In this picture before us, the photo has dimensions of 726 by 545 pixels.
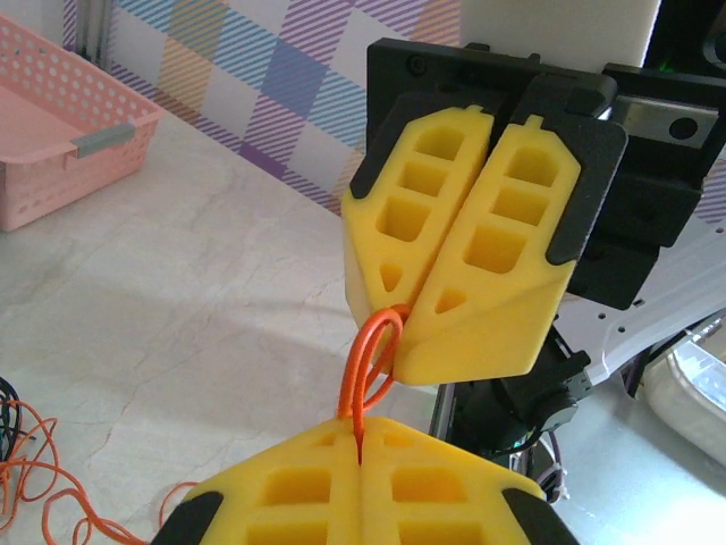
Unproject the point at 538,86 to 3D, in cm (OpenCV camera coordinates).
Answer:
(4.6, -4.7, 11.1)

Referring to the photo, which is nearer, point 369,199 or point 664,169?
point 369,199

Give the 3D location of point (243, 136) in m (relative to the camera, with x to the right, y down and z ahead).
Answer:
(-0.191, -0.231, 0.750)

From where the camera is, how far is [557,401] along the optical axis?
0.38m

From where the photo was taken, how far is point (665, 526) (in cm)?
50.2

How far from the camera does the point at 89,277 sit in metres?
0.40

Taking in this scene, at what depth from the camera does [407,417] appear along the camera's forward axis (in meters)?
0.45

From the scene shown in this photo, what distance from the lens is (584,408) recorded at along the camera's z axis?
60.2 cm

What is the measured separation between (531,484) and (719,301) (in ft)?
1.24

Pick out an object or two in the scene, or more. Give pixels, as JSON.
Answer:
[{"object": "thin orange-red strand", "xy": [369, 365]}]

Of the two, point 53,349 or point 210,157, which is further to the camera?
point 210,157

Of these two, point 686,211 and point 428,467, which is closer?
point 428,467

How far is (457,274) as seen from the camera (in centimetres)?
9.0

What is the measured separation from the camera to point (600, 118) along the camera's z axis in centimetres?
10.7

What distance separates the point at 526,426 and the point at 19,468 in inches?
15.35

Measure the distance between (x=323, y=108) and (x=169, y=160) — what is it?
0.802 feet

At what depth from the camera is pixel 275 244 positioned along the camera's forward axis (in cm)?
55.9

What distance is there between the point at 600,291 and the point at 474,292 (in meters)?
0.08
